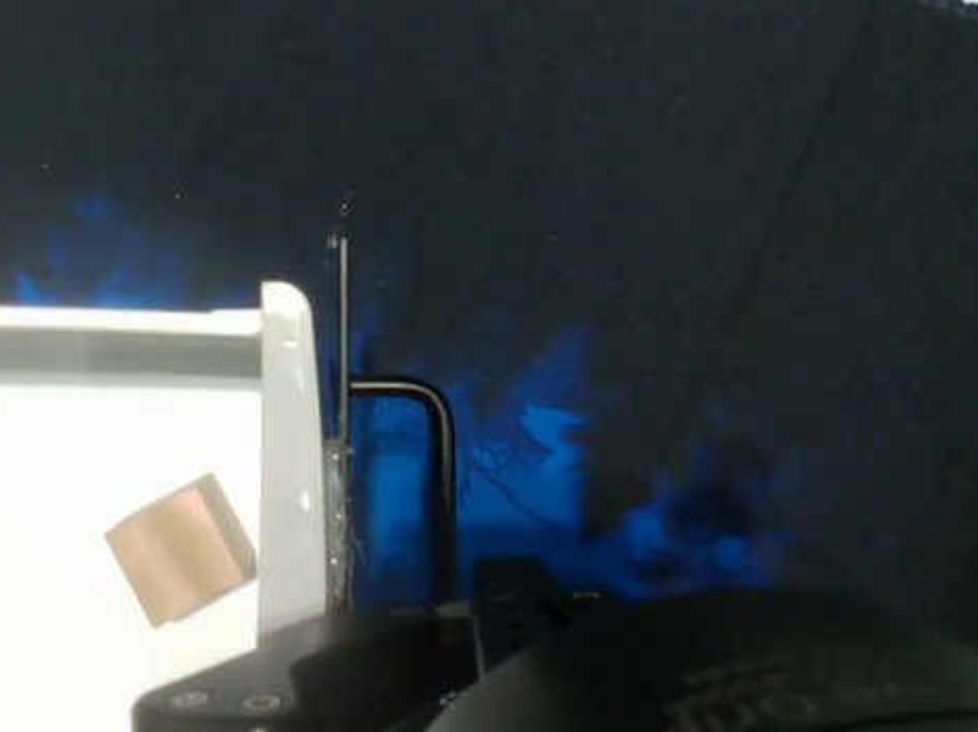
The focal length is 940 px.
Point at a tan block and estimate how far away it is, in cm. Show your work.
Pixel: (180, 543)
Edge pixels: (128, 580), (238, 522)
Span in the image = √((238 − 128)² + (580 − 522)²) = 124 px
Physical span ≈ 3.5 cm
Depth = focal length × physical span ÷ span in the image = 940 × 3.5 ÷ 124 = 26.5 cm
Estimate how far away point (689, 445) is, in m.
0.389
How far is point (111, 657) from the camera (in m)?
0.295
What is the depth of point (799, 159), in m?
0.388
